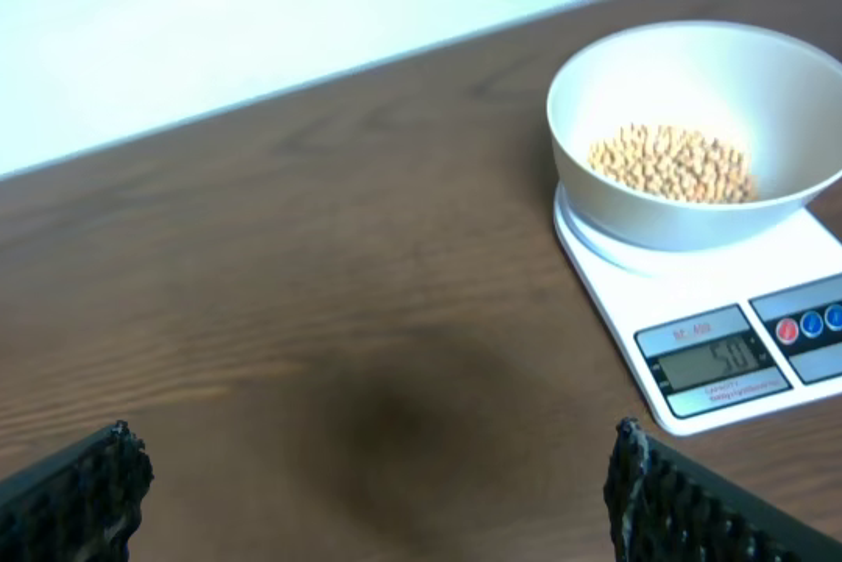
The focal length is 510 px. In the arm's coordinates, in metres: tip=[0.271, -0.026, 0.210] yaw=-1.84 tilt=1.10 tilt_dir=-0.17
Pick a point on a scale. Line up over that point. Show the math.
Scale: pixel (689, 297)
Spot straight below the gripper: below the image
Gap right in the image ≈ 0.156 m
Gap up in the image ≈ 0.148 m
Image right, in the arm's axes = (cos(yaw), sin(yaw)) = (cos(-1.84), sin(-1.84)) = (-0.266, -0.964)
Image up, in the arm's axes = (-sin(yaw), cos(yaw)) = (0.964, -0.266)
Move = gap right · image right + gap up · image up = 0.156 · (-0.266, -0.964) + 0.148 · (0.964, -0.266) = (0.101, -0.190) m
Target = tip + move = (0.271, -0.026) + (0.101, -0.190) = (0.372, -0.216) m
Length of the move = √(0.101² + (-0.190)²) = 0.215 m
Lined up before the move (within 0.02 m)? 0.215 ≥ 0.02, so no
